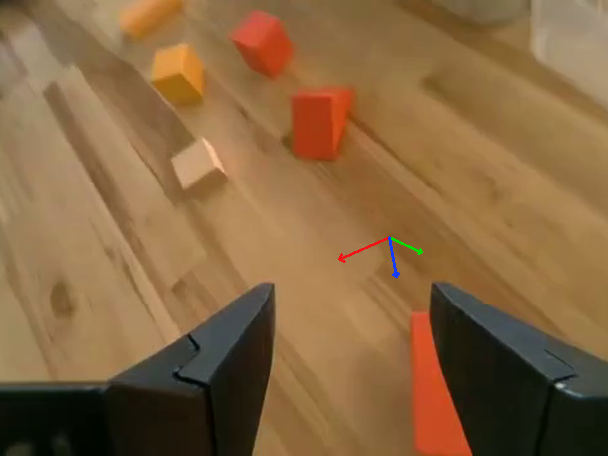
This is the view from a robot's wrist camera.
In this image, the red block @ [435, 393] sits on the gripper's right.
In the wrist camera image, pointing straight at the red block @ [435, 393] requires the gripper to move down.
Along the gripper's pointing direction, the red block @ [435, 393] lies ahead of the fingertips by 6.3 cm.
